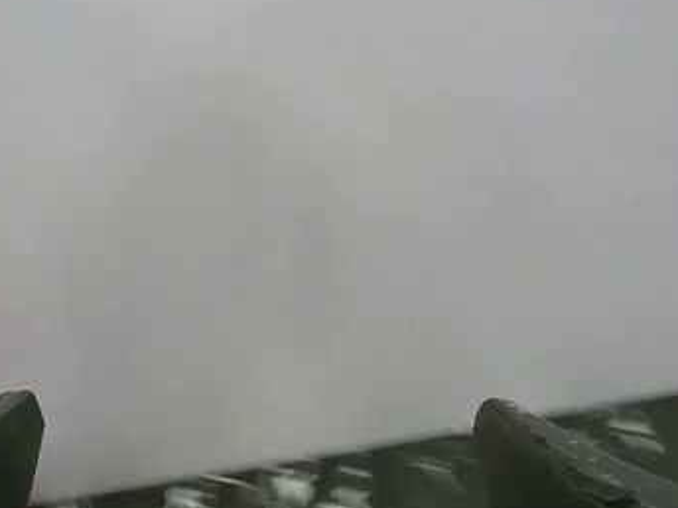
What depth does the camera see the spot at pixel x=584, y=501 at?
10.2 cm
distance camera the spot at pixel x=446, y=323
47.5 cm
Measure how far the spot at pixel x=393, y=150 and the spot at pixel x=89, y=428 are from each other.
27.9 cm
distance camera the spot at pixel x=393, y=150
38.9 cm
Which of the spot at pixel x=192, y=101 and the spot at pixel x=89, y=428 is at the front, depth-wise?
the spot at pixel x=192, y=101
From this vantage point, how far off is the spot at pixel x=308, y=75?
35.7 cm
For the log: distance between the spot at pixel x=192, y=101 and the spot at pixel x=584, y=501?
29.2 cm
Estimate the camera's range to the spot at pixel x=466, y=264.
44.6 cm
